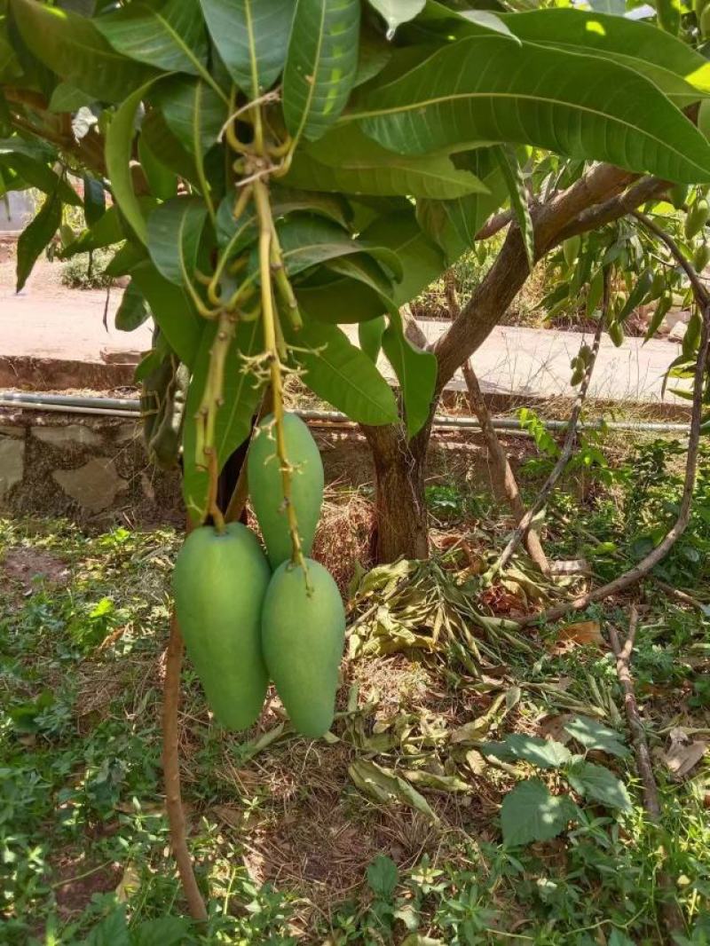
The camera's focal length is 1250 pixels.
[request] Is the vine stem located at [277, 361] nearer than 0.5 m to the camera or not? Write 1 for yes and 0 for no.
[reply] 0
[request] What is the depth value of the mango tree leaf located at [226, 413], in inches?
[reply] Approx. 37.6 in.
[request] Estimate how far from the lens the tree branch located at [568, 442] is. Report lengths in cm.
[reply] Approx. 292.1 cm.
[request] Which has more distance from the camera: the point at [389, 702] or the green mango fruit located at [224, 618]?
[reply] The point at [389, 702].
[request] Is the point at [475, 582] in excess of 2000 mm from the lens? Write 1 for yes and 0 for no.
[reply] 1
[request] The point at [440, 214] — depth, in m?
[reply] Approx. 0.983 m.
